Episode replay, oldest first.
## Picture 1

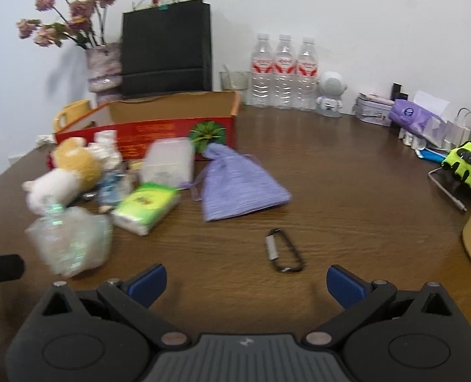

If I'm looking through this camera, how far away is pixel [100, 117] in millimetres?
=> around 507 mm
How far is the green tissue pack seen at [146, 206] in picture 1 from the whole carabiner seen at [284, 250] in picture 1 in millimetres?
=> around 146 mm
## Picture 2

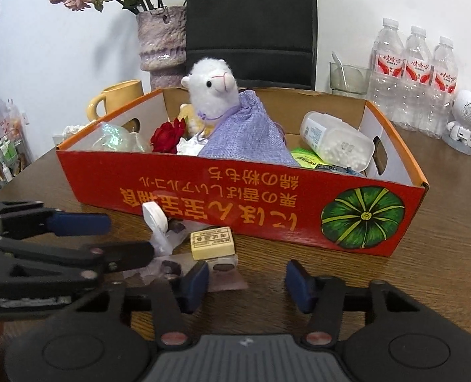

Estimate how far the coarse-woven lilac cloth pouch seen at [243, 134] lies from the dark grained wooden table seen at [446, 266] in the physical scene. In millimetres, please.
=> around 221 mm
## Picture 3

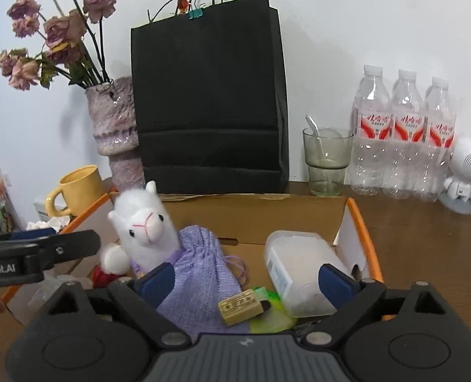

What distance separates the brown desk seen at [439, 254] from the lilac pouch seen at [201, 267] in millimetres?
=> around 305 mm
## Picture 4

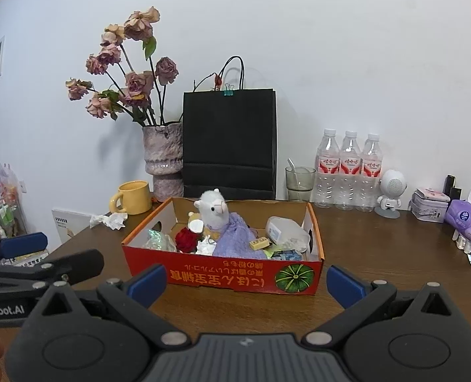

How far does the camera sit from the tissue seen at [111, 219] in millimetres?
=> around 611 mm
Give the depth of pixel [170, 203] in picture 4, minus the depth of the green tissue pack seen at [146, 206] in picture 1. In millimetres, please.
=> 333 mm
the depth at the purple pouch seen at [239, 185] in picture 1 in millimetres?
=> around 274 mm
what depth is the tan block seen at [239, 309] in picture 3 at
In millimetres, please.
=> around 176 mm
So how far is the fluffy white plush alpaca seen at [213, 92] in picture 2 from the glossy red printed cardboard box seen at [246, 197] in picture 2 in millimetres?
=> around 133 mm
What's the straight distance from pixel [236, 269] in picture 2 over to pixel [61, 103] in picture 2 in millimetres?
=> around 1147 mm
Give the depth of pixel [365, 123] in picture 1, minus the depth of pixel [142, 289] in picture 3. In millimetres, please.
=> 527 mm
